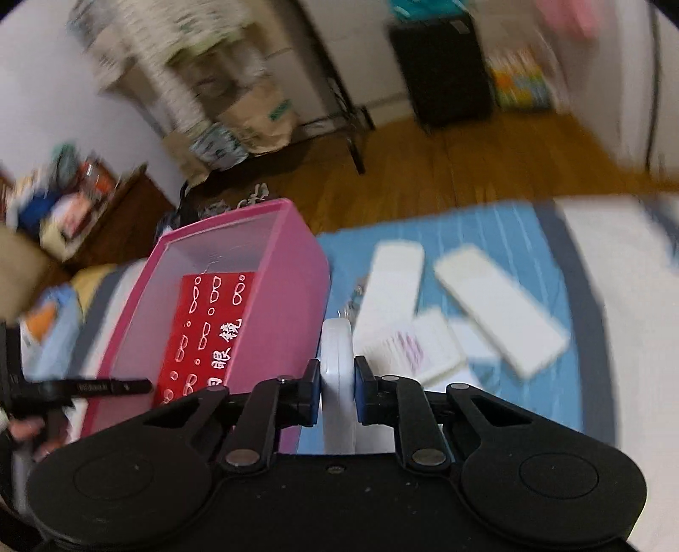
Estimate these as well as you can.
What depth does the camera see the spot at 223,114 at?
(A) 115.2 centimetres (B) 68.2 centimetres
A
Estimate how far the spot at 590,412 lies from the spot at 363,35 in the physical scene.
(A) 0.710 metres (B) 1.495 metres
B
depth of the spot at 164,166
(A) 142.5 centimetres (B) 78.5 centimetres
A
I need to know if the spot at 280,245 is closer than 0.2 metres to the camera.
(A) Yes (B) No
B
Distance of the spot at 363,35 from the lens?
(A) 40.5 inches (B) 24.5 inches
A
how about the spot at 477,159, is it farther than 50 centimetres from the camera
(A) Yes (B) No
A
